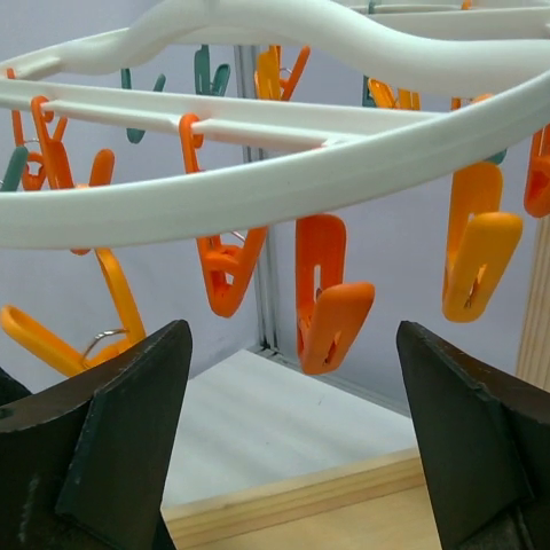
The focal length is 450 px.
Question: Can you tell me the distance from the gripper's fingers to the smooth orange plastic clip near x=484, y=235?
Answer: Roughly 2.6 inches

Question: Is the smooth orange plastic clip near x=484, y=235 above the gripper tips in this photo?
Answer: Yes

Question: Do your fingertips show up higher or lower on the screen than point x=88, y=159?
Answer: Lower

